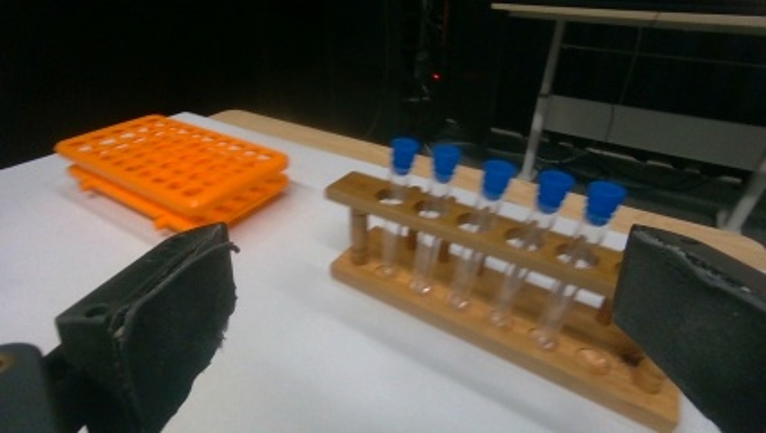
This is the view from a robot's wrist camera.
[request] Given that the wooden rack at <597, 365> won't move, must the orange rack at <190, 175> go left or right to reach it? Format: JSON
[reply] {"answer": "right"}
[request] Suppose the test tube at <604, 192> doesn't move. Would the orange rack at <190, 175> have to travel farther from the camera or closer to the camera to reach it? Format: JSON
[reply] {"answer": "closer"}
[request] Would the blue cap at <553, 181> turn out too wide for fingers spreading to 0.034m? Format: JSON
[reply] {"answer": false}
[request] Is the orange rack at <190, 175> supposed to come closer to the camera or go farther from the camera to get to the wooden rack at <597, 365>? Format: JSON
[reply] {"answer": "closer"}
